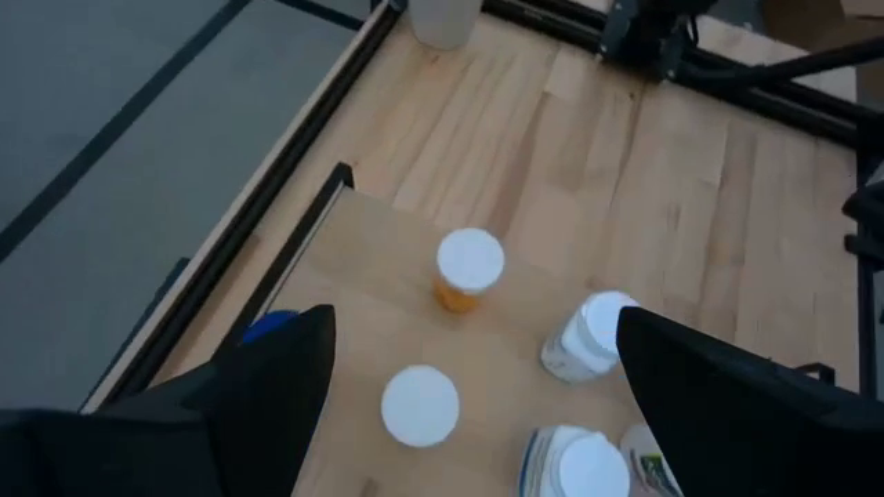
Prompt: Give the along-axis distance from the fingertip plane to the white cap located at x=471, y=250.
A. 3.6 in
B. 7.5 in
Response: B

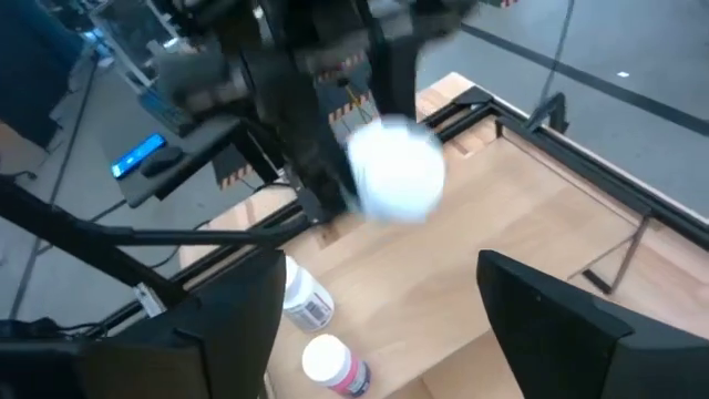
Prompt: Give the along-axis distance from the fingertip plane to the white cap located at x=326, y=354.
A. 5.8 in
B. 3.5 in
Response: A

